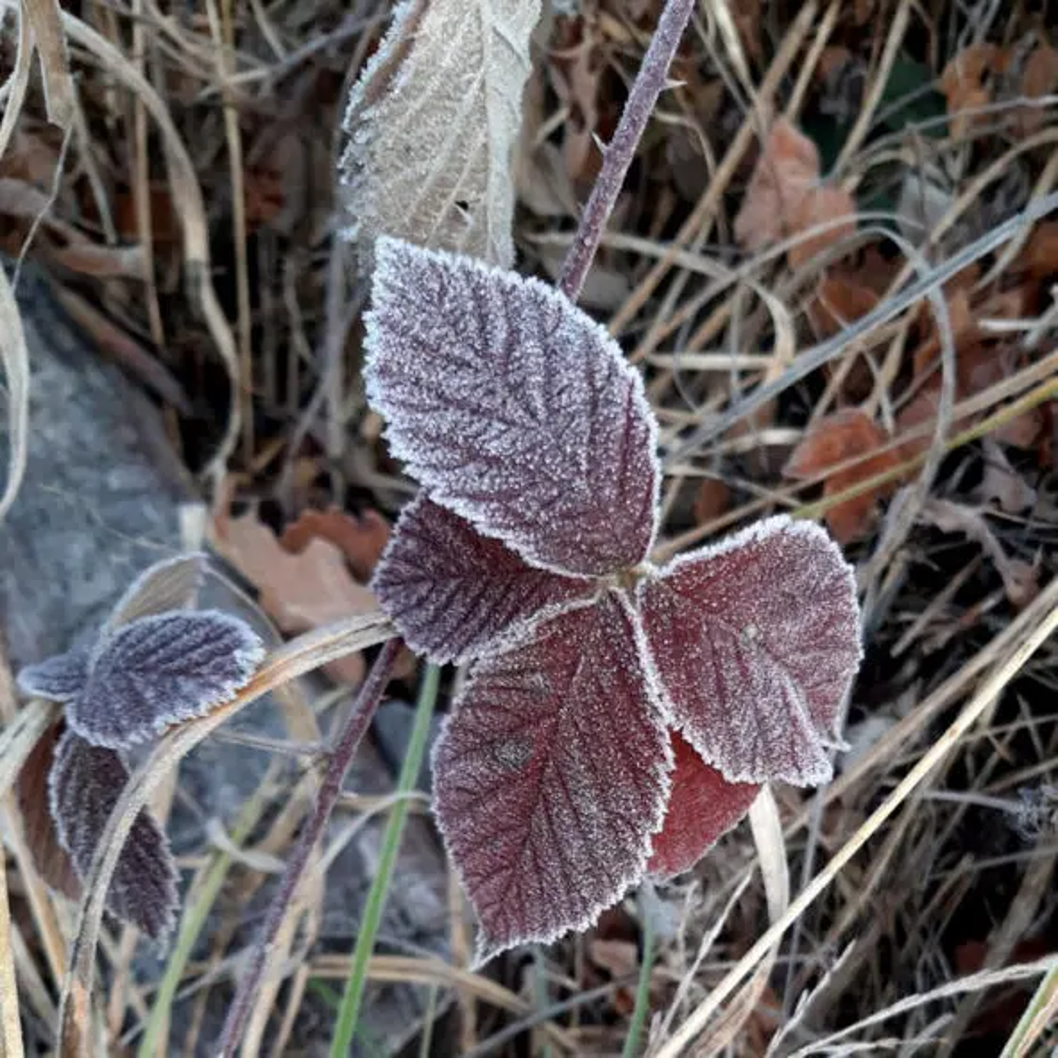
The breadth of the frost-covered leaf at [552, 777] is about 37 mm.
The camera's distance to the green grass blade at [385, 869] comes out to 347 mm.
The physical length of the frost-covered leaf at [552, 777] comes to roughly 56 mm.
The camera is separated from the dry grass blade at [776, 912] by 321 mm.
